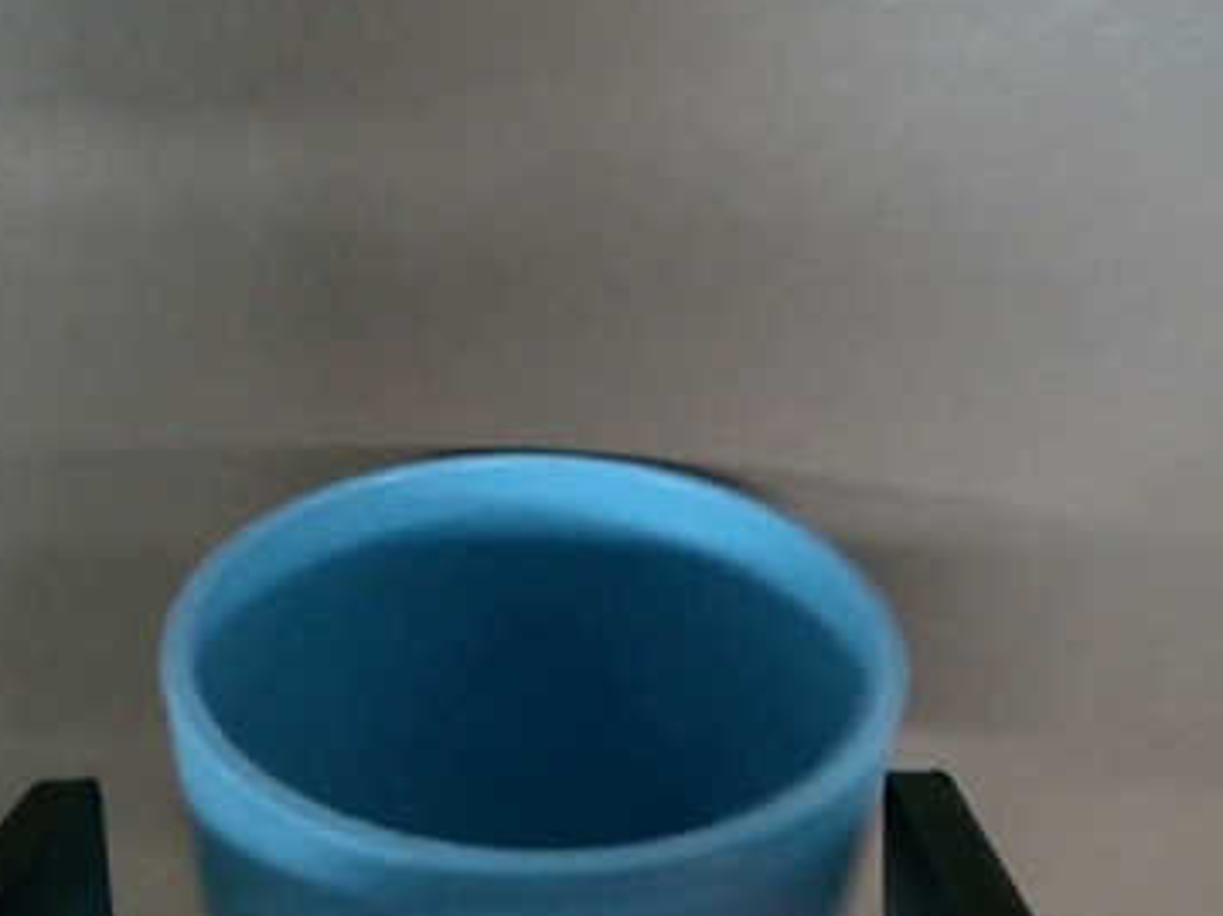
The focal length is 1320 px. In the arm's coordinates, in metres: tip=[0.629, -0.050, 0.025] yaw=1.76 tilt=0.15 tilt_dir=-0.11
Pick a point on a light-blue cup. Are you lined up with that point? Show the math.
Light-blue cup: pixel (533, 723)
Where the gripper would land: (497, 798)
Error right in the picture ≈ 0.003 m
Error up in the picture ≈ -0.001 m
Picture right, in the arm's axes = (cos(yaw), sin(yaw)) = (cos(1.76), sin(1.76)) = (-0.188, 0.982)
Picture up, in the arm's axes = (-sin(yaw), cos(yaw)) = (-0.982, -0.188)
Move = error right × picture right + error up × picture up = 0.003 × (-0.188, 0.982) + (-0.001) × (-0.982, -0.188) = (0.000, 0.003) m
Target = tip + move = (0.629, -0.050) + (0.000, 0.003) = (0.629, -0.047) m
Length of the move = √(0.000² + 0.003²) = 0.003 m
Lined up (within 0.02 m)? 0.003 < 0.02, so yes
